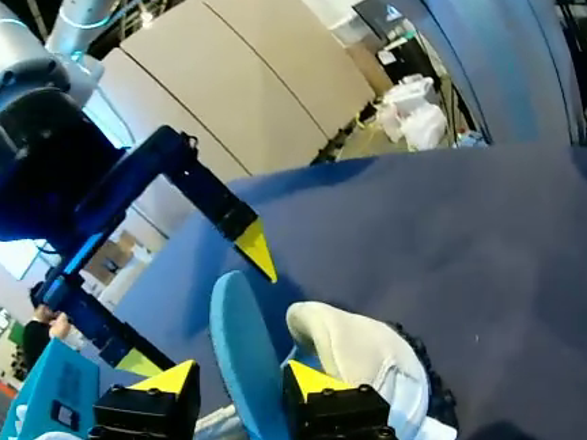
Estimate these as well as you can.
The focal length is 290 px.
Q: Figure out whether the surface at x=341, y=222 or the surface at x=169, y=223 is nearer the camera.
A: the surface at x=341, y=222
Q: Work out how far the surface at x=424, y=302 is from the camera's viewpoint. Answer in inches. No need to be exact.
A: ~8 inches
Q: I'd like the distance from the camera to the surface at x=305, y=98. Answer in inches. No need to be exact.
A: ~95 inches
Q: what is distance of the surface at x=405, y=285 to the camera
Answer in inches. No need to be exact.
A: ~9 inches
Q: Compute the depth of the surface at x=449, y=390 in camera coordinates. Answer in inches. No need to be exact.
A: ~5 inches
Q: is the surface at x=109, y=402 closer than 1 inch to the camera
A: no
